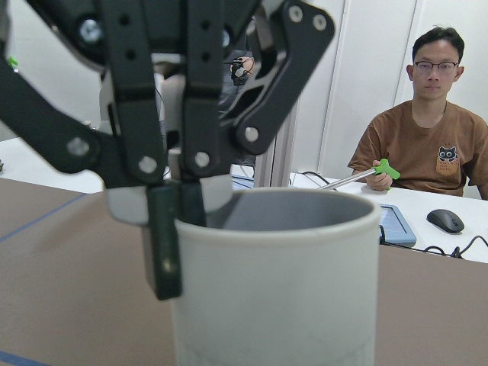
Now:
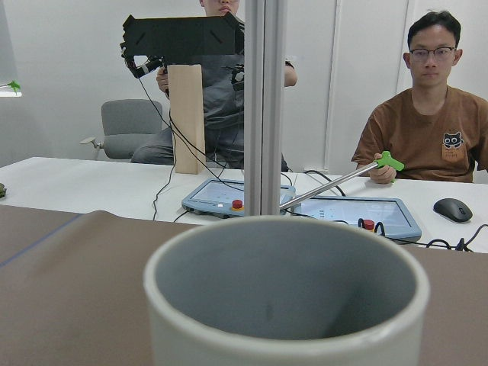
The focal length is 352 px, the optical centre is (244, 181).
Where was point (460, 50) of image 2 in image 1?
[461, 67]
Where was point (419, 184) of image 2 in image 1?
[413, 194]
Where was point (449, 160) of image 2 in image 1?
[443, 173]
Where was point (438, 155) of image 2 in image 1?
[432, 168]
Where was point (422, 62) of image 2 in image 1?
[425, 75]
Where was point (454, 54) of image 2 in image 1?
[456, 70]
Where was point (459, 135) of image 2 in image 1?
[454, 150]
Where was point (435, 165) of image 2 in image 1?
[428, 177]
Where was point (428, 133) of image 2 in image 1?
[424, 145]
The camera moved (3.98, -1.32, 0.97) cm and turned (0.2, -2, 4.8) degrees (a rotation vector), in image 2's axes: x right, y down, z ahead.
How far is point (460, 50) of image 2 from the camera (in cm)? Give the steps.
In image 1: (461, 67)
Lens distortion: small
With the camera's turn undone = (461, 67) rotated by (-0.2, 2, -4.8) degrees = (467, 47)
Parallax in x = 467 − 460 = 7 px, too small to triangulate
Depth by eye ≈ 134.6 cm
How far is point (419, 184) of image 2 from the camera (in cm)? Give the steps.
In image 1: (413, 194)
Lens distortion: small
With the camera's turn undone = (413, 194) rotated by (-0.2, 2, -4.8) degrees = (429, 181)
Parallax in x = 429 − 419 = 10 px
Pixels from centre = 429 − 244 = 185 px
Depth = (focal length × move right − pixels from centre × move ahead) ÷ parallax = (352 × 3.98 − 185 × 0.97) ÷ 10 = (1400.96 − 179.45) ÷ 10 = 1221.51 ÷ 10 = 122.2 cm
